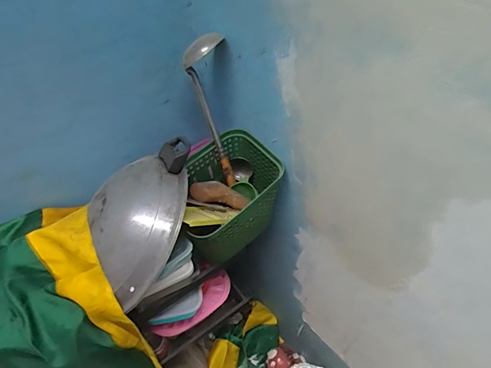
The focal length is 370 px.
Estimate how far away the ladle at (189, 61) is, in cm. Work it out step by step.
Endpoints: (215, 32), (228, 186)
Real span ≈ 30.1 cm
Span in pixels = √((228 - 215)² + (186 - 32)²) = 155 px
Distance from the camera = focal length × real span / span in pixels = 370 × 30.1 / 155 = 71.9 cm
